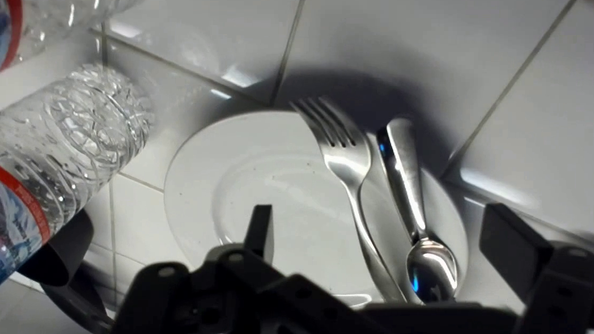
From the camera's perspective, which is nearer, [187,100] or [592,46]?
[592,46]

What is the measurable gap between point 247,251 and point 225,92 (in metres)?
0.14

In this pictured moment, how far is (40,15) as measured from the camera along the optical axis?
13.6 centimetres

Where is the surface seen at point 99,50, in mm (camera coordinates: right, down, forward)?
(-123, -72, 246)

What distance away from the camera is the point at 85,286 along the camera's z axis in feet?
1.34

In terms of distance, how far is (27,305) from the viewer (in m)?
0.47

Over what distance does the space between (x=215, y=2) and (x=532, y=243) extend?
0.18 m

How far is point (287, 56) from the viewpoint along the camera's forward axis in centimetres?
21.3

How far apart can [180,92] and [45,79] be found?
0.10m

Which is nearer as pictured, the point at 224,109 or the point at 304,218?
the point at 224,109

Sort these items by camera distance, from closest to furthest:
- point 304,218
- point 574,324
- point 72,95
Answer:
point 574,324
point 72,95
point 304,218

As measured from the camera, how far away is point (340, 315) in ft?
0.28

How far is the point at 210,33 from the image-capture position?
0.717 feet

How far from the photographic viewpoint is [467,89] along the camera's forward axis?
0.20 m

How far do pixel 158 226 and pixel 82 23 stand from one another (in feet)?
0.70

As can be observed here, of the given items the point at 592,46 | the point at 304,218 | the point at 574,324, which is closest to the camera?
the point at 574,324

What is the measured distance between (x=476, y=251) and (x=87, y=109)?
0.26 metres

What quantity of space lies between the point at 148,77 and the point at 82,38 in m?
0.04

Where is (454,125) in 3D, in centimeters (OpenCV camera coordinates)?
(8.5, -2.2, 20.8)

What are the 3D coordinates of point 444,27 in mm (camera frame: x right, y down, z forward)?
(69, -65, 182)

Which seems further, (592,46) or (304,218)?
(304,218)

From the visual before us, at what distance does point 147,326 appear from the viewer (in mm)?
88

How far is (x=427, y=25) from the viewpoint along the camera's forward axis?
183 mm
